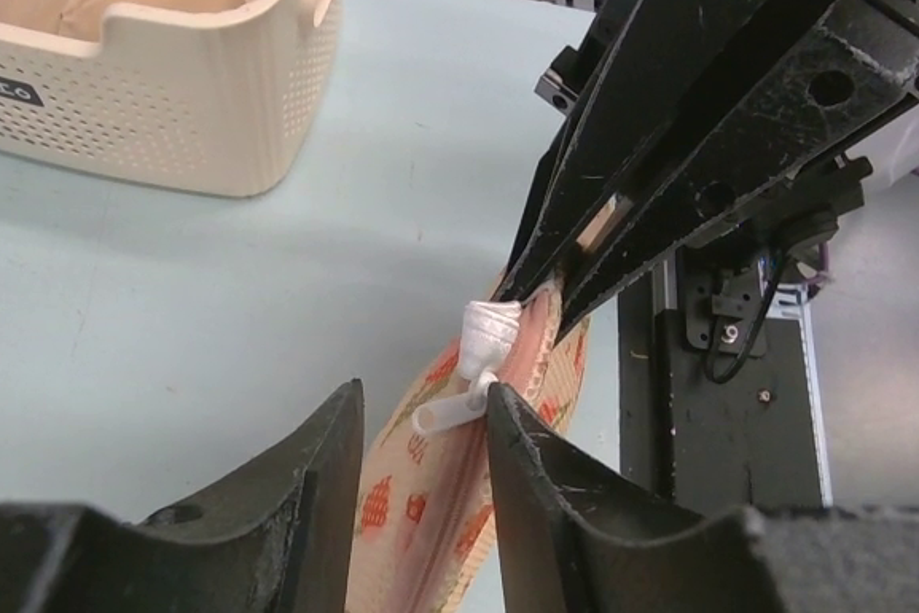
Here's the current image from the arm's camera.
> Suppose a half-photo thumbnail must exclude the part of the basket seen at (x=190, y=102). Which half, left or right, should it show?
A) left
B) right
B
> Suppose another picture is butted against this photo's right edge. Is the basket seen at (x=190, y=102) nearer that shared border than the opposite edge?
A) yes
B) no
B
